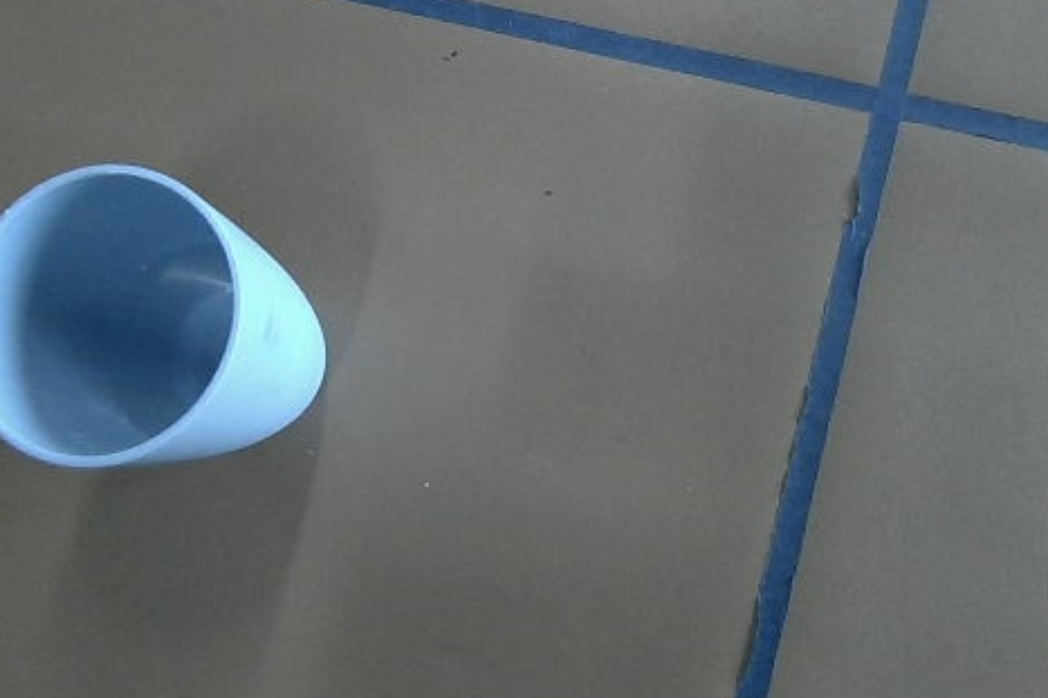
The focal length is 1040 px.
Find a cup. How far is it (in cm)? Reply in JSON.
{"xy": [131, 331], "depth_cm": 34.8}
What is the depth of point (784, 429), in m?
0.352
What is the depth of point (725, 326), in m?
0.360
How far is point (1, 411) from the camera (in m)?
0.275
